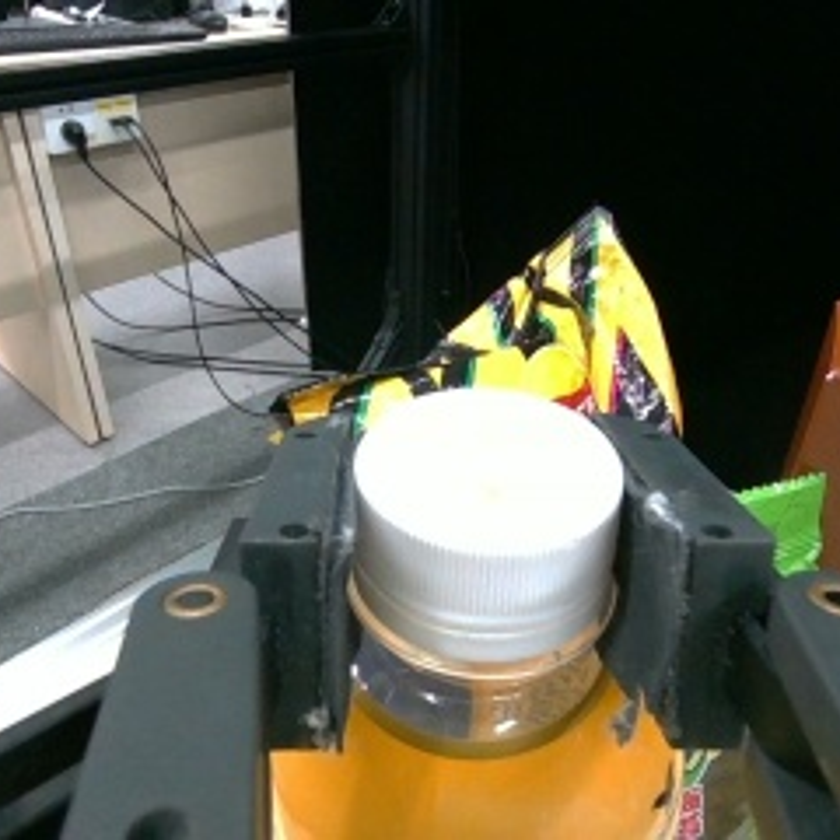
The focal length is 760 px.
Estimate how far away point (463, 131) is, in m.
1.24
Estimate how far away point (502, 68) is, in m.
1.15
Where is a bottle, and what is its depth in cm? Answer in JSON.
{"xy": [498, 743], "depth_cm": 8.4}
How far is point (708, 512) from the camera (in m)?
0.08
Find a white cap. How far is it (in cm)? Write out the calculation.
Location: (484, 463)
Edges: (358, 526), (617, 526)
Span in pixels = 617 - 358 = 259 px
True span ≈ 2.8 cm
Distance from the camera = focal length * true span / span in pixels = 760 * 2.8 / 259 = 8.2 cm
